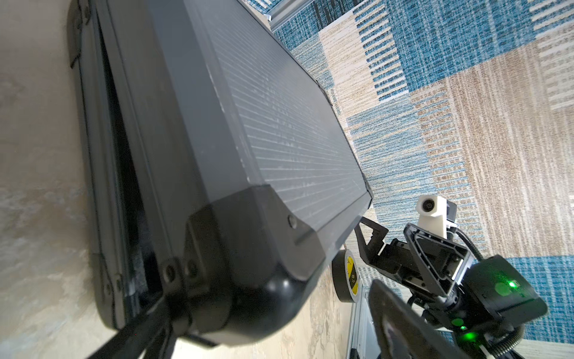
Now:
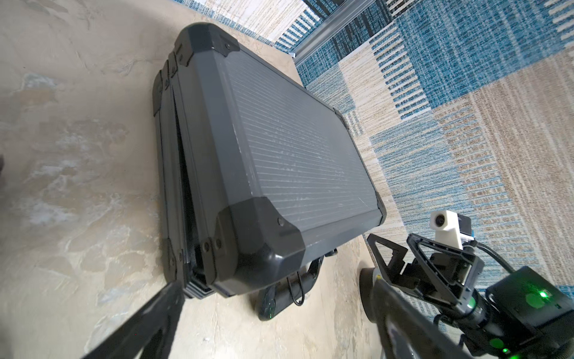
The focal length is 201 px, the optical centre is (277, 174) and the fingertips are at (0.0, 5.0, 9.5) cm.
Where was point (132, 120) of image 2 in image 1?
[30, 72]
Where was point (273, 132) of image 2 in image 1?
[263, 92]
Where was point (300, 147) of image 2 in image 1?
[296, 118]
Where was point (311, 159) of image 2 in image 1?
[308, 134]
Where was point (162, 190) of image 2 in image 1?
[89, 180]
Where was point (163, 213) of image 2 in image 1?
[91, 215]
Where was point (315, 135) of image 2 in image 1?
[307, 106]
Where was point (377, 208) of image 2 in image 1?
[366, 191]
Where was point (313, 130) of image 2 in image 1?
[303, 100]
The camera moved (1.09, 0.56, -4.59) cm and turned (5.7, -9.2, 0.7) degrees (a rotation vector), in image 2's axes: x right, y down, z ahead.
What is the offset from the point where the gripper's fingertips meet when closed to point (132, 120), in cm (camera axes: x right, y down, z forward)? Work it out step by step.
Match in image 1: (30, 72)
Lens distortion: small
With the camera's turn undone = (30, 72) rotated by (-5.7, 9.2, -0.7) degrees = (104, 111)
Shift in x = 104 - 132 = -28 px
Pixels from centre = 104 - 277 = -173 px
Depth = (focal length * move right - pixels from centre * move ahead) / shift = (201 * 1.09 - (-173) * (-4.59)) / (-28) = (219.09 - 794.07) / (-28) = -574.98 / (-28) = 20.5 cm
Right of the camera ≈ -14.8 cm
Down from the camera ≈ -5.1 cm
From the fingertips = (right, down, depth) - fingertips = (-14.8, -5.1, 20.5) - (0.0, 5.0, 9.5) = (-14.8, -10.1, 11.0) cm
Between the fingers? no
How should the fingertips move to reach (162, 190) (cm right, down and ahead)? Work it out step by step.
Match in image 1: (89, 180)
Lens distortion: small
With the camera's turn undone = (89, 180) rotated by (-5.7, 9.2, -0.7) degrees = (141, 200)
Shift in x = 141 - 162 = -21 px
Pixels from centre = 141 - 277 = -136 px
Depth = (focal length * move right - pixels from centre * move ahead) / shift = (201 * 1.09 - (-136) * (-4.59)) / (-21) = (219.09 - 624.24) / (-21) = -405.15 / (-21) = 19.3 cm
Right of the camera = (x - centre x) * depth / focal length = (162 - 277) * 19.3 / 201 = -11.0 cm
Down from the camera = (y - centre y) * depth / focal length = (190 - 174) * 19.3 / 201 = 1.5 cm
From the fingertips = (right, down, depth) - fingertips = (-11.0, 1.5, 19.3) - (0.0, 5.0, 9.5) = (-11.0, -3.5, 9.8) cm
Between the fingers? no
